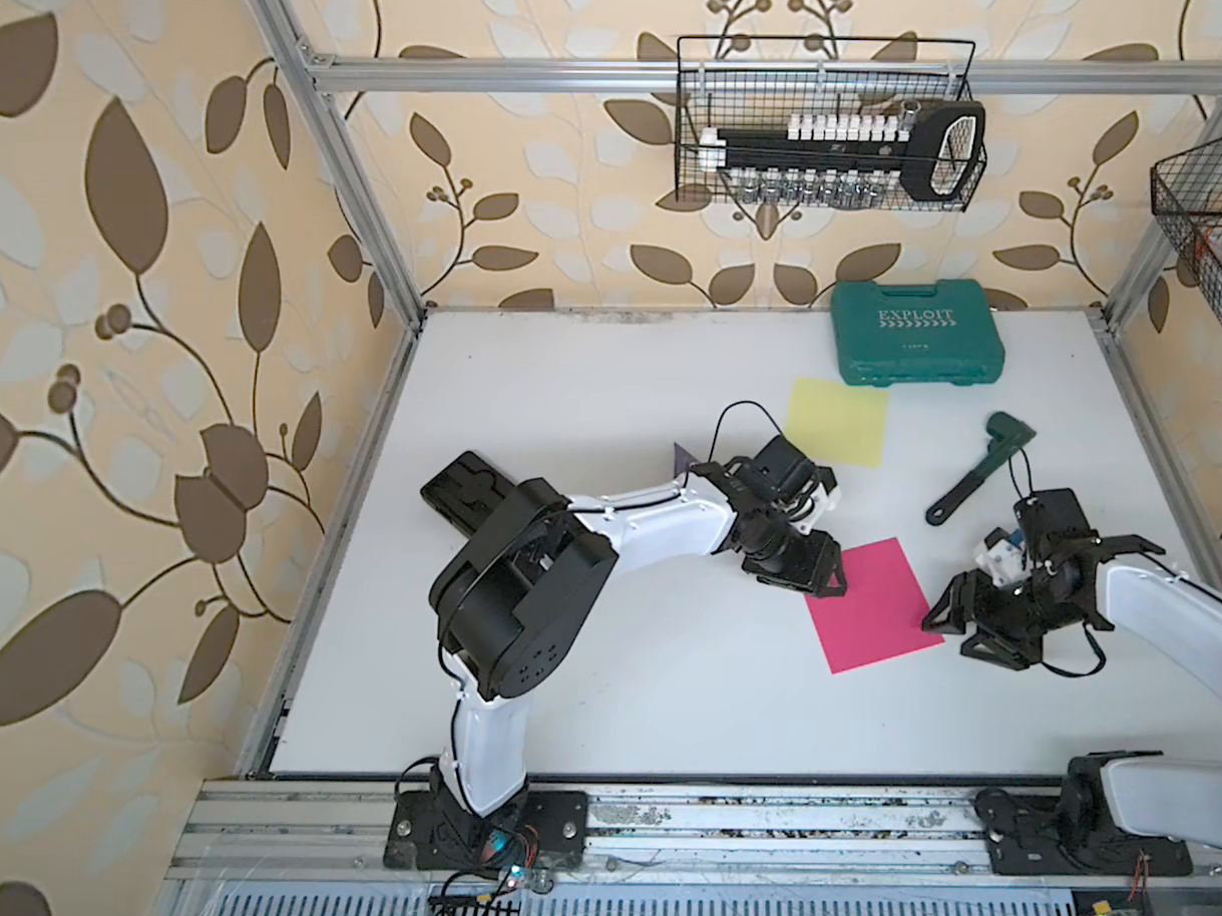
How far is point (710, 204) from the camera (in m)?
1.12
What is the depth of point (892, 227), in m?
1.14
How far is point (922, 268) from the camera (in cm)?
120.0
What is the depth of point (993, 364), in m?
1.10
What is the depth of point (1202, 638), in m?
0.52
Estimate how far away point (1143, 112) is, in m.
0.99
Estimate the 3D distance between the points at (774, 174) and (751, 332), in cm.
35.5
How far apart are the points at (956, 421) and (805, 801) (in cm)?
55.4
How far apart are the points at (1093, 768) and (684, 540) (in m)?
0.42
